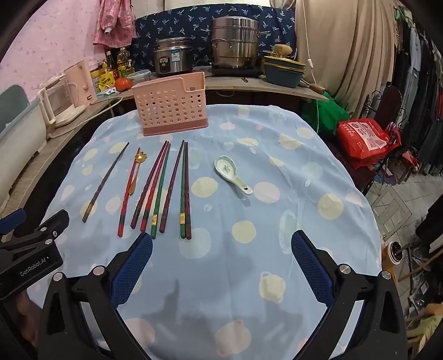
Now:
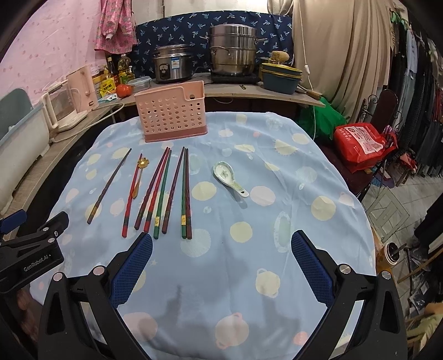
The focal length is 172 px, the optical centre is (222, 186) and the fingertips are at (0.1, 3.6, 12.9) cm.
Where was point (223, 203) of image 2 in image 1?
[224, 200]
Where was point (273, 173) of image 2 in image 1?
[278, 169]
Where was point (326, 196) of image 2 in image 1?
[333, 193]
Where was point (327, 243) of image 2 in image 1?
[334, 243]
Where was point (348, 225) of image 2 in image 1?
[356, 225]
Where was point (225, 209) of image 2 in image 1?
[227, 207]
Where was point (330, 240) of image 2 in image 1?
[337, 240]
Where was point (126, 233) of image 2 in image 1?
[122, 233]
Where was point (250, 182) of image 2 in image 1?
[254, 178]
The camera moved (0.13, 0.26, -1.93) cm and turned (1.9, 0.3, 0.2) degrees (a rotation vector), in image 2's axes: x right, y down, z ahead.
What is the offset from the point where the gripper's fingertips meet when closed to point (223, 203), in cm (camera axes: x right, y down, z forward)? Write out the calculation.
Same point in image 1: (224, 200)
Lens distortion: small
Corrected for the turn = (224, 200) rotated by (-1.9, -0.3, -0.2) degrees = (223, 206)
Disparity in y = 206 - 203 = 3 px, too small to triangulate
Depth ≈ 29.6 cm
Right of the camera = (x - centre x) · depth / focal length = (223 - 222) · 29.6 / 172 = 0.2 cm
Down from the camera = (y - centre y) · depth / focal length = (203 - 186) · 29.6 / 172 = 2.9 cm
From the fingertips = (right, down, depth) - fingertips = (0.2, 2.9, 29.6) - (0.1, 3.6, 12.9) = (0.1, -0.7, 16.7) cm
Would the fingertips close on that exact spot? no
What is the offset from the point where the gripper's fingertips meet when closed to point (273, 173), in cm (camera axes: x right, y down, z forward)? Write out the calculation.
Same point in image 1: (278, 169)
Lens distortion: small
Corrected for the turn = (278, 169) rotated by (-1.9, -0.3, -0.2) degrees = (277, 175)
Disparity in x = 277 - 273 = 4 px, too small to triangulate
Depth ≈ 32.9 cm
Right of the camera ≈ 10.1 cm
Down from the camera ≈ -2.5 cm
From the fingertips = (right, down, depth) - fingertips = (10.1, -2.5, 32.9) - (0.1, 3.6, 12.9) = (10.0, -6.1, 20.0) cm
Would the fingertips close on that exact spot? no
